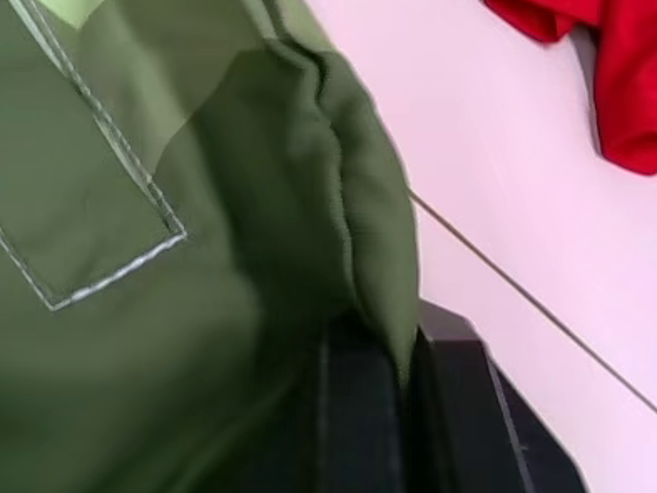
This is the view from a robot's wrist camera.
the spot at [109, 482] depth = 9 cm
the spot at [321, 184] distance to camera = 9 cm
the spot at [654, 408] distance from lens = 22 cm
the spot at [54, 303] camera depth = 10 cm
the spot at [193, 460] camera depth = 9 cm
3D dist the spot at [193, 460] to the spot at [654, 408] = 18 cm
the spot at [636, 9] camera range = 26 cm
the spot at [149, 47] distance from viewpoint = 12 cm
